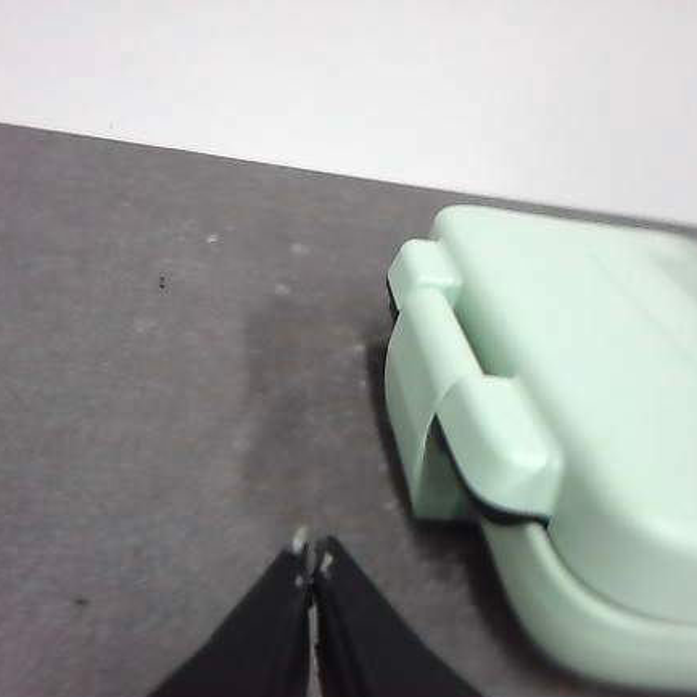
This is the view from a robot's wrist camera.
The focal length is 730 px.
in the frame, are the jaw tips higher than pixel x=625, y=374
no
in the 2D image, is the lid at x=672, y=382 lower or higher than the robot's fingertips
higher
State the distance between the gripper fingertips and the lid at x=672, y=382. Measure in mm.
191 millimeters
